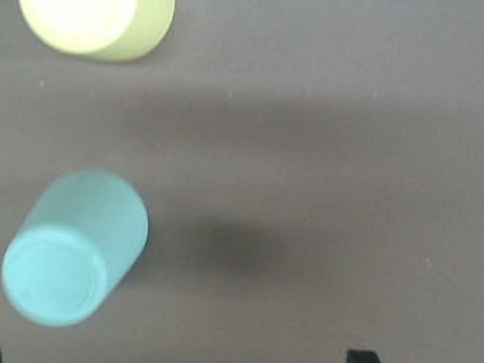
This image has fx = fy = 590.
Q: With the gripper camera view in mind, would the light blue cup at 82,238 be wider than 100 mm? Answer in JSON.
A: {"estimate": false}
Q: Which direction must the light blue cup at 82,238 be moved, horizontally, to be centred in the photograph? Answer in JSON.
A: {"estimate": "right"}
